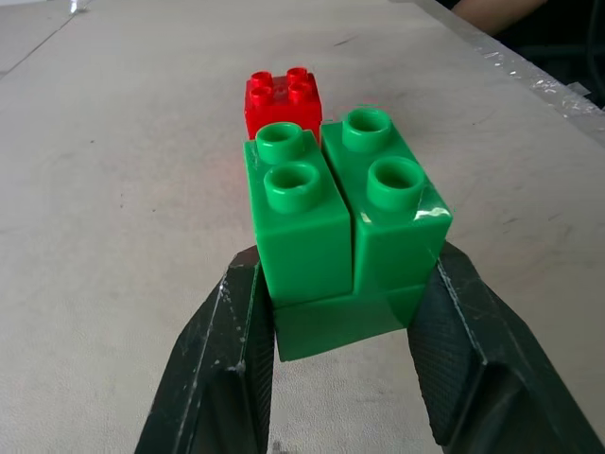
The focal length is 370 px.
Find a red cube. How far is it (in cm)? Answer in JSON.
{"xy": [285, 98], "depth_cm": 15.3}
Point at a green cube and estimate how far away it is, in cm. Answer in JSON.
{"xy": [301, 218], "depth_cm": 6.7}
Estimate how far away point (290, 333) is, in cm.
8.8
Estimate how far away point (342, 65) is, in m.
0.261
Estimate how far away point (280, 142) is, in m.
0.076
